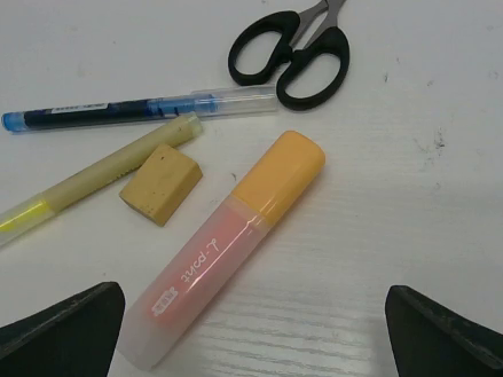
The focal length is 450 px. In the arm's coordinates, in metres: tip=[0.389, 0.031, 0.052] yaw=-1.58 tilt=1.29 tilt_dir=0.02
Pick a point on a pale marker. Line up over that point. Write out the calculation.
Pale marker: pixel (224, 253)
Spot straight below the gripper: (265, 320)
Error right in the picture: about -0.016 m
Error up in the picture: about 0.024 m
Picture right, in the arm's axes = (cos(yaw), sin(yaw)) = (cos(-1.58), sin(-1.58)) = (-0.009, -1.000)
Picture up, in the arm's axes = (-sin(yaw), cos(yaw)) = (1.000, -0.009)
Move = error right * picture right + error up * picture up = -0.016 * (-0.009, -1.000) + 0.024 * (1.000, -0.009) = (0.024, 0.016) m
Target = tip + move = (0.389, 0.031) + (0.024, 0.016) = (0.413, 0.047) m
Length of the move = sqrt(0.024^2 + 0.016^2) = 0.029 m
Already lined up (within 0.02 m)? 0.029 >= 0.02, so no
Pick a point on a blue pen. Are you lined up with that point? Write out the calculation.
Blue pen: pixel (136, 108)
Spot straight below the gripper: (265, 320)
Error right in the picture: about -0.064 m
Error up in the picture: about 0.104 m
Picture right, in the arm's axes = (cos(yaw), sin(yaw)) = (cos(-1.58), sin(-1.58)) = (-0.009, -1.000)
Picture up, in the arm's axes = (-sin(yaw), cos(yaw)) = (1.000, -0.009)
Move = error right * picture right + error up * picture up = -0.064 * (-0.009, -1.000) + 0.104 * (1.000, -0.009) = (0.105, 0.063) m
Target = tip + move = (0.389, 0.031) + (0.105, 0.063) = (0.494, 0.094) m
Length of the move = sqrt(0.105^2 + 0.063^2) = 0.122 m
Lined up (within 0.02 m)? 0.122 >= 0.02, so no
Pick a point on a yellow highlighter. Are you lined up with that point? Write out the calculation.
Yellow highlighter: pixel (80, 185)
Spot straight below the gripper: (265, 320)
Error right in the picture: about -0.087 m
Error up in the picture: about 0.063 m
Picture right, in the arm's axes = (cos(yaw), sin(yaw)) = (cos(-1.58), sin(-1.58)) = (-0.009, -1.000)
Picture up, in the arm's axes = (-sin(yaw), cos(yaw)) = (1.000, -0.009)
Move = error right * picture right + error up * picture up = -0.087 * (-0.009, -1.000) + 0.063 * (1.000, -0.009) = (0.064, 0.086) m
Target = tip + move = (0.389, 0.031) + (0.064, 0.086) = (0.453, 0.117) m
Length of the move = sqrt(0.064^2 + 0.086^2) = 0.107 m
Lined up (within 0.02 m)? 0.107 >= 0.02, so no
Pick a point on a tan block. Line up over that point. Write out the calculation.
Tan block: pixel (160, 185)
Spot straight below the gripper: (265, 320)
Error right in the picture: about -0.047 m
Error up in the picture: about 0.059 m
Picture right, in the arm's axes = (cos(yaw), sin(yaw)) = (cos(-1.58), sin(-1.58)) = (-0.009, -1.000)
Picture up, in the arm's axes = (-sin(yaw), cos(yaw)) = (1.000, -0.009)
Move = error right * picture right + error up * picture up = -0.047 * (-0.009, -1.000) + 0.059 * (1.000, -0.009) = (0.059, 0.046) m
Target = tip + move = (0.389, 0.031) + (0.059, 0.046) = (0.448, 0.077) m
Length of the move = sqrt(0.059^2 + 0.046^2) = 0.075 m
Already lined up (within 0.02 m)? 0.075 >= 0.02, so no
